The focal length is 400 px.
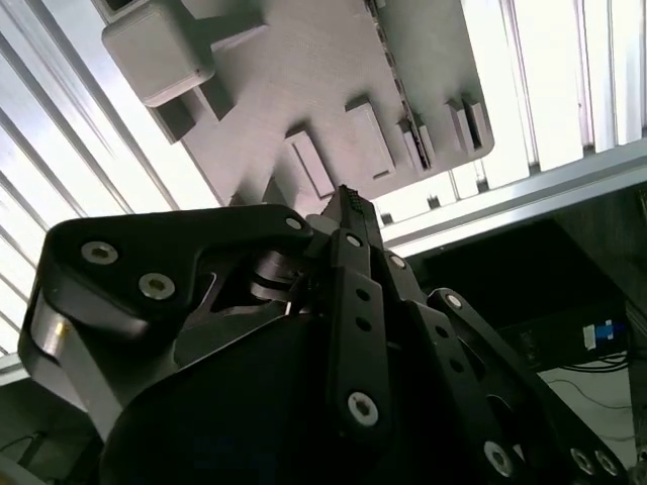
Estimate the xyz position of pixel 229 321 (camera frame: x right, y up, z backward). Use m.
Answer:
(-0.022, -0.020, -0.097)

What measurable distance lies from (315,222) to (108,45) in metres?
0.09

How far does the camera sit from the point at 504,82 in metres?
0.27

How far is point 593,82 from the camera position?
26.9 cm

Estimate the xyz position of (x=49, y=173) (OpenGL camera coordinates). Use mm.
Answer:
(-220, 54, -319)

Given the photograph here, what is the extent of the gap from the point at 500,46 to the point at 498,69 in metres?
0.01

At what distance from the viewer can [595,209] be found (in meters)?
1.16

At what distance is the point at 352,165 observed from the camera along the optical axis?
0.30 m

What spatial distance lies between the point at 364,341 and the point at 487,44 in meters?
0.25

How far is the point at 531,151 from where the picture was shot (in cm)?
29.7

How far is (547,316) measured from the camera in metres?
0.95

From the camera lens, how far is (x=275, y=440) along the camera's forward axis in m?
0.06

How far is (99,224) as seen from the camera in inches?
3.12

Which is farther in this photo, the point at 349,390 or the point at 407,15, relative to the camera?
the point at 407,15

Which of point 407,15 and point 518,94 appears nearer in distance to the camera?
point 407,15

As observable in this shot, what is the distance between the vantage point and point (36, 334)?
0.08m

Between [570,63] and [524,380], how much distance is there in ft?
0.84

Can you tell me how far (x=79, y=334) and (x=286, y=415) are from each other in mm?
40

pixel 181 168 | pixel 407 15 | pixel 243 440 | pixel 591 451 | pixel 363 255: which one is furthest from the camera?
pixel 181 168

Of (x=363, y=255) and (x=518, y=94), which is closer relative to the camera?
(x=363, y=255)

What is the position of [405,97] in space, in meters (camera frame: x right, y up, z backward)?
(0.057, 0.097, -0.270)

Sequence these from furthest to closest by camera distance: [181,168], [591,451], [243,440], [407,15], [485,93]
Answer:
[181,168] → [485,93] → [407,15] → [591,451] → [243,440]

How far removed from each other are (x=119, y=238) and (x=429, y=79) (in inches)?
9.55
